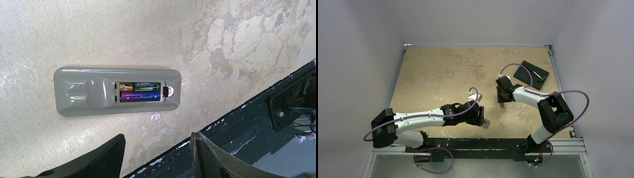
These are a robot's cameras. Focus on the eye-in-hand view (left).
The bench at (50, 38) lies at roughly 174 mm from the camera.
Measured along its longest side, the remote control at (83, 93) is about 129 mm.
The span of the remote control at (83, 93) from edge to edge is 47 mm.
